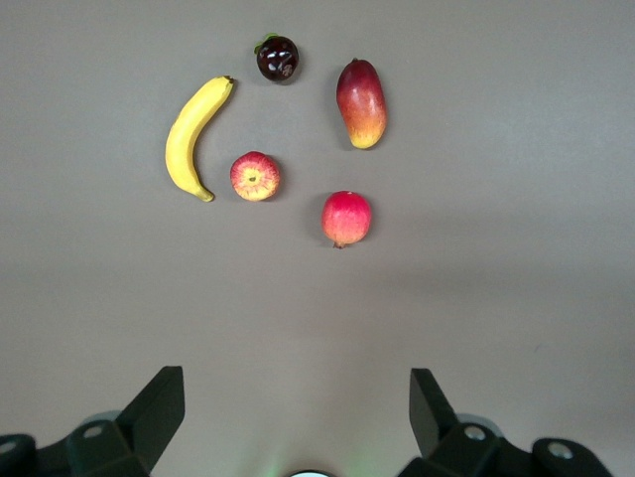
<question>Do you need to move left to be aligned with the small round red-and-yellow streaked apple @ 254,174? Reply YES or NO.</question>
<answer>YES</answer>
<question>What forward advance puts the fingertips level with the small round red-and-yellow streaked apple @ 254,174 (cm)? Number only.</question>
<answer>40.5</answer>
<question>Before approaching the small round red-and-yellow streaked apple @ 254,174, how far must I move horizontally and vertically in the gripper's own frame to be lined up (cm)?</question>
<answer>left by 8.6, up by 12.6</answer>
